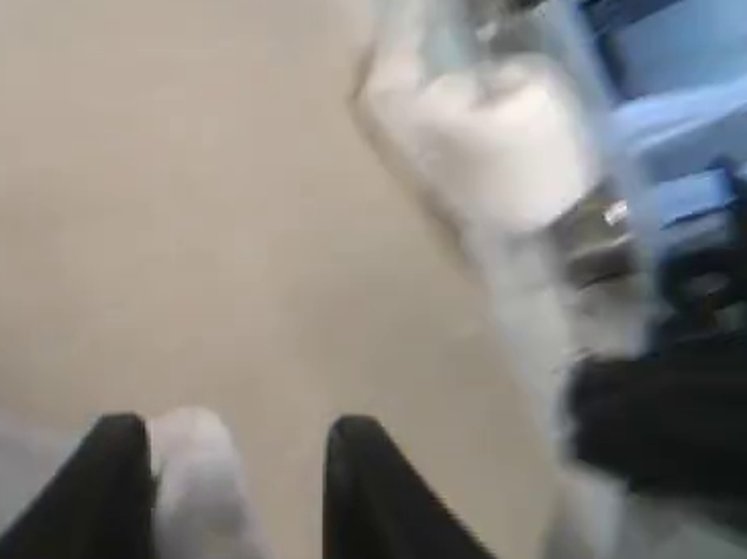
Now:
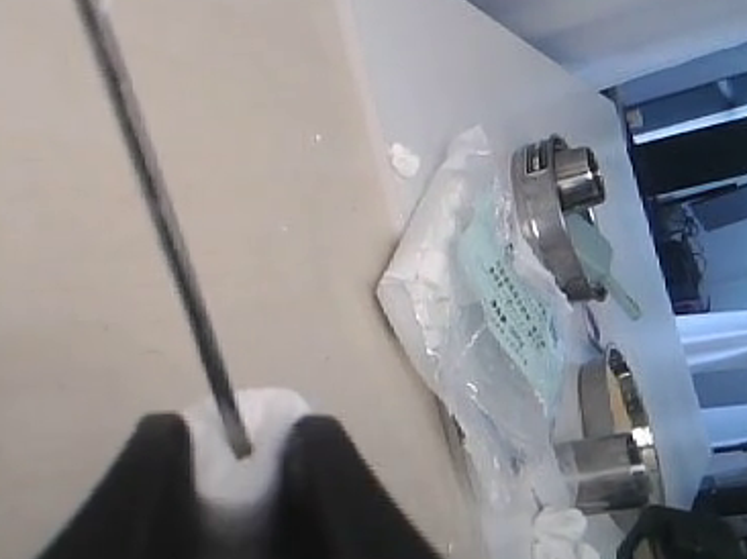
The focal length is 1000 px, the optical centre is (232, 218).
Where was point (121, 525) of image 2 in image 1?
on the gripper
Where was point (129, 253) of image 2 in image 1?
[132, 86]
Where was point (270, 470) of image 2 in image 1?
moved
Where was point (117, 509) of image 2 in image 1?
on the gripper
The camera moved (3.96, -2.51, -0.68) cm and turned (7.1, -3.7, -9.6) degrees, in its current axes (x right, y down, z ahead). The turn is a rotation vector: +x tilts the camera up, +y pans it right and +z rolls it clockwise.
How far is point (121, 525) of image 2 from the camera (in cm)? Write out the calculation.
In image 1: it moves with the camera, so can't triangulate
Depth by eye ≈ 8.9 cm
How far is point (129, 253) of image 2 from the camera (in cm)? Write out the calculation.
In image 1: (132, 86)
Lens distortion: small
Corrected for the turn = (132, 86) rotated by (-7.1, 3.7, 9.6) degrees = (210, 201)
Parallax in x = 210 − 129 = 81 px
Pixels from centre = 210 − 232 = -22 px
Depth = (focal length × move right − pixels from centre × move ahead) / parallax = (1000 × 3.96 − (-22) × (-0.68)) / 81 = (3960 − 14.96) / 81 = 3945.04 / 81 = 48.7 cm
